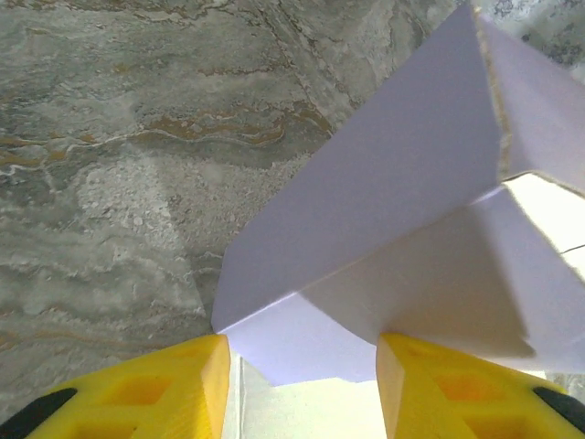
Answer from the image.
1. Which is at less depth: the surface at <35, 226> or the surface at <491, 127>?
The surface at <491, 127>.
2. Say which is nearer to the lens: the surface at <446, 61> or the surface at <142, 305>.
The surface at <446, 61>.
3. So how far away from us is the surface at <62, 369> in this picture? Round it.
5 inches.
4. camera to the surface at <172, 253> distance pls
Round it.
6 inches.
5. Range to the surface at <91, 251>? Round it.
6 inches.
6. Roughly how far is the surface at <491, 127> from the surface at <91, 251> in the actual scene? Round it.
6 inches.
